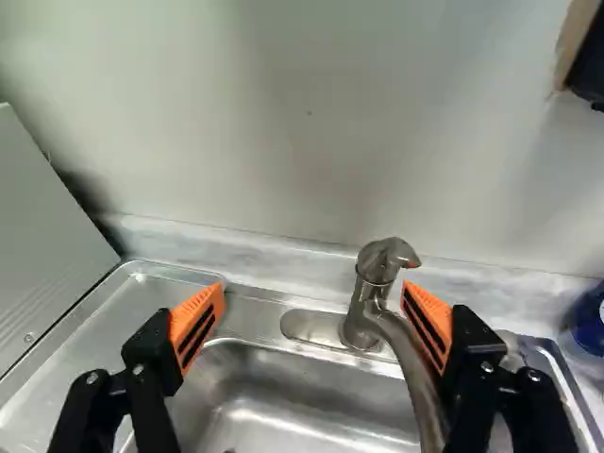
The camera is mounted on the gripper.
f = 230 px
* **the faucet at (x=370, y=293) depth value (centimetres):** 26.3
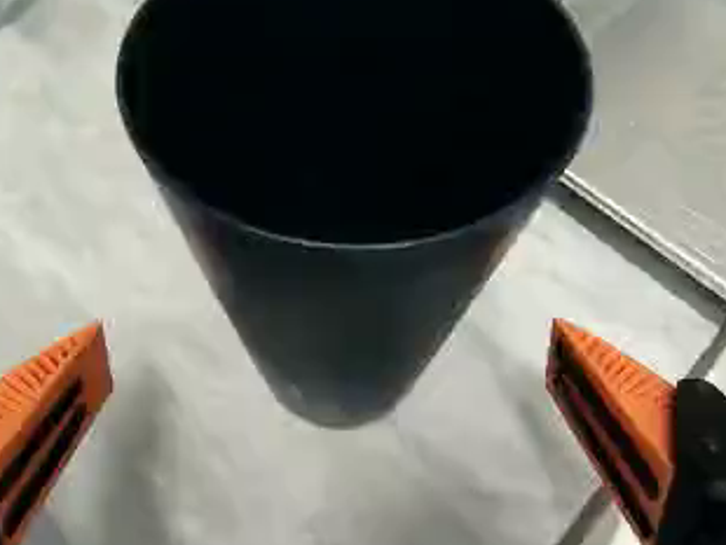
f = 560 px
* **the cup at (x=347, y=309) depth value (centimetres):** 10.5
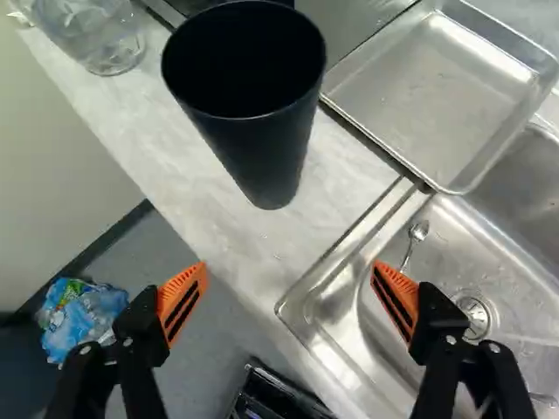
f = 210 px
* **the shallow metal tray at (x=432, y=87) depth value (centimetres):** 30.1
